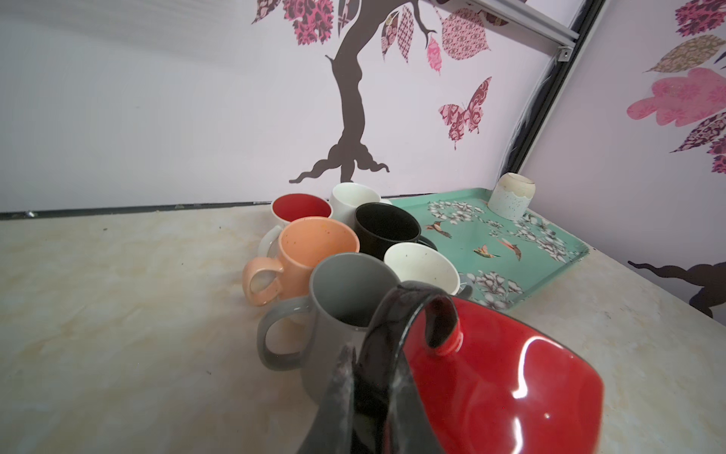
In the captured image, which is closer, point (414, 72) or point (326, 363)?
point (326, 363)

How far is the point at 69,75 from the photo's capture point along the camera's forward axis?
12.88 inches

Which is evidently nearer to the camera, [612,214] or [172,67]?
[172,67]

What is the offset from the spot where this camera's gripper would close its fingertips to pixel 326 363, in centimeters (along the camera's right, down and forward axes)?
(-3.2, 5.9, 10.8)

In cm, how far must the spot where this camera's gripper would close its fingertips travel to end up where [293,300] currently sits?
11.8

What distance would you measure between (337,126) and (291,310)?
0.42m

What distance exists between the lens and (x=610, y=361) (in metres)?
0.35

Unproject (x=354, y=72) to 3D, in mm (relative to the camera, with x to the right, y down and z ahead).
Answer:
(-26, -266, 501)

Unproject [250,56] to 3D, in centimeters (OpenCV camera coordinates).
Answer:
(-18.8, -24.2, 40.9)

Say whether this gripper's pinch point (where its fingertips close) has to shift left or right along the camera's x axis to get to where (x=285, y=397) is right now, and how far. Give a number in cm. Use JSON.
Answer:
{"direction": "left", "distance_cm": 7.5}

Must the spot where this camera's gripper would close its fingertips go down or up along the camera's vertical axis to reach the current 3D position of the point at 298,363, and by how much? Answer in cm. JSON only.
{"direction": "down", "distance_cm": 7.3}

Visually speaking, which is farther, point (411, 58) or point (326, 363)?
point (411, 58)

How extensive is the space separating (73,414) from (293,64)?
474 mm

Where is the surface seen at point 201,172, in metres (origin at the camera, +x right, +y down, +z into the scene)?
(-0.295, -0.073, 0.449)

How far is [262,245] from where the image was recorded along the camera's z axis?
31.0cm

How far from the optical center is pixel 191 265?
33.3 centimetres

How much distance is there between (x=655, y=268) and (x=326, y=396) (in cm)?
89.2

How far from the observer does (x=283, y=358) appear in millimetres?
223

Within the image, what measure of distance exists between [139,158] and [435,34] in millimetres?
593

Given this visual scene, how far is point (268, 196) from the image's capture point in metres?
0.53

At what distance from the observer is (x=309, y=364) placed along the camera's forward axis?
0.718ft

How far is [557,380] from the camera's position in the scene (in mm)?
138

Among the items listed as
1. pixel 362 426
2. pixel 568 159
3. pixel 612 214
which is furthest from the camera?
pixel 568 159

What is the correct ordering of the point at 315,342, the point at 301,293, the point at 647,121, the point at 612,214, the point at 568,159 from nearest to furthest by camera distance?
the point at 315,342, the point at 301,293, the point at 647,121, the point at 612,214, the point at 568,159

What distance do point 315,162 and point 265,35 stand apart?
0.727 ft

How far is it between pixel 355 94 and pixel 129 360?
502 mm

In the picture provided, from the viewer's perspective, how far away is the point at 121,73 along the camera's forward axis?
1.145 ft
